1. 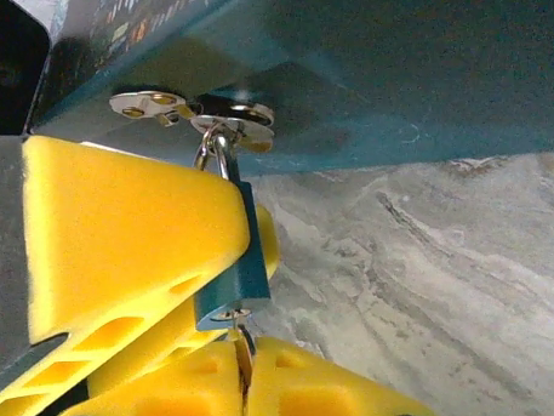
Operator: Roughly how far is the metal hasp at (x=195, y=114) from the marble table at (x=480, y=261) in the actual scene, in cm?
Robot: 6.6 cm.
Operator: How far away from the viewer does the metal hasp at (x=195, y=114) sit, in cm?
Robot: 9.4 cm.
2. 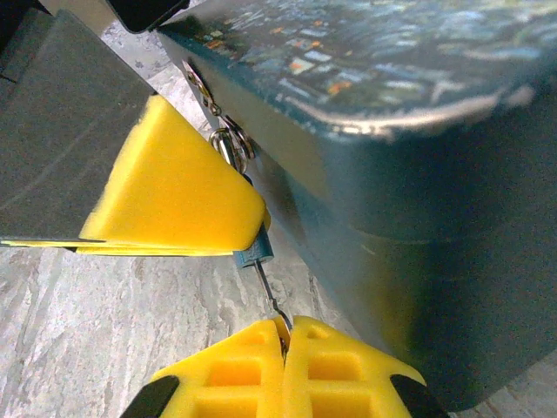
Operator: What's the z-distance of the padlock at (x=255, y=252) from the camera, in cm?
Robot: 9.1 cm.
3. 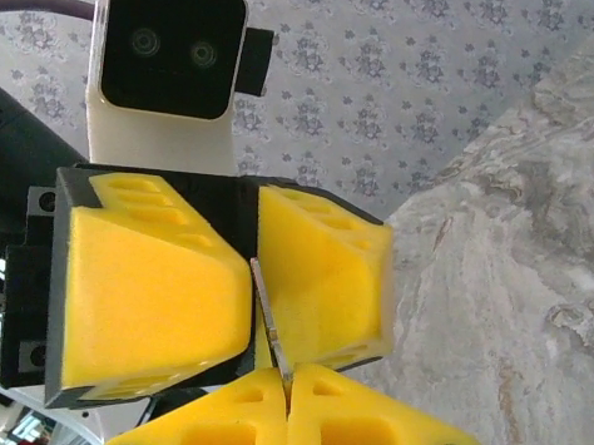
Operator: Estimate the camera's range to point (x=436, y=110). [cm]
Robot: 70.8 cm.
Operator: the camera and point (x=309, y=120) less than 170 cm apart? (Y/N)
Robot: Y.
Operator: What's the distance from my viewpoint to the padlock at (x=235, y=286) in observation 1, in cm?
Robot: 8.5 cm.
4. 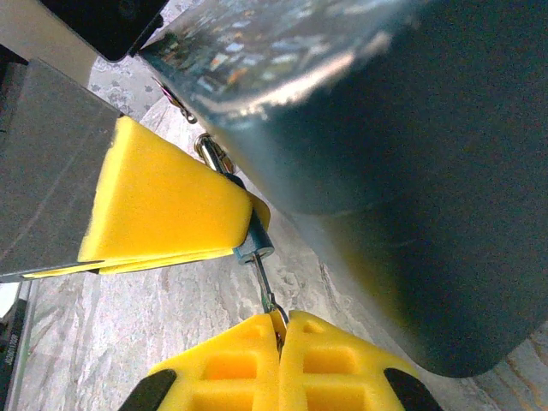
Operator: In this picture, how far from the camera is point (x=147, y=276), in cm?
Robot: 23.7 cm.
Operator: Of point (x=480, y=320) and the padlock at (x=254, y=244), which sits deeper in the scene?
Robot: The padlock at (x=254, y=244).
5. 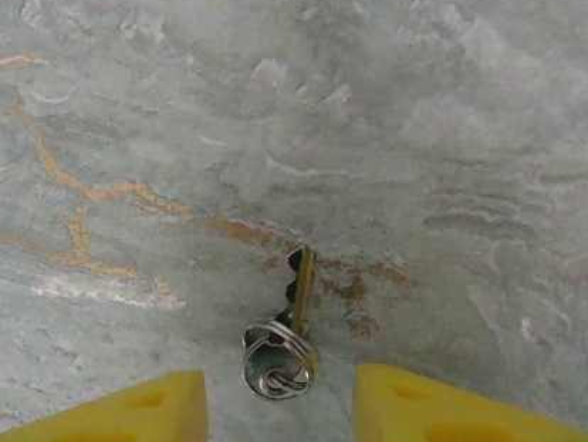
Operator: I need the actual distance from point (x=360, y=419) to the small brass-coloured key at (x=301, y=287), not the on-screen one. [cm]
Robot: 2.4 cm.
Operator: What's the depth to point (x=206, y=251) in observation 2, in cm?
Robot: 8.4 cm.
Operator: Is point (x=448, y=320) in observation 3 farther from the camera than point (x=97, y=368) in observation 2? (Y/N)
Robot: Y.
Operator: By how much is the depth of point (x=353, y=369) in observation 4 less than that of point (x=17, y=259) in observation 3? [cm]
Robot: 7.0 cm.
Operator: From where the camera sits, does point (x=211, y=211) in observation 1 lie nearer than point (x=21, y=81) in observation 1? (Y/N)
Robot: Y.
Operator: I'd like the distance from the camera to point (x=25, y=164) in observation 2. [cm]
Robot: 7.1 cm.
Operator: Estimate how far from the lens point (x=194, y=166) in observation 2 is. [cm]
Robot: 7.7 cm.
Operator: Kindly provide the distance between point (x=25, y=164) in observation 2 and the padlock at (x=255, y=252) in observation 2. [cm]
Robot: 5.6 cm.
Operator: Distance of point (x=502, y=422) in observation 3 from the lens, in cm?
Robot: 36.4 cm.
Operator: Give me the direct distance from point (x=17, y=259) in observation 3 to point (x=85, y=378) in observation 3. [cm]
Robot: 6.8 cm.
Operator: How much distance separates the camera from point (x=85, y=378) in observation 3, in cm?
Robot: 8.5 cm.
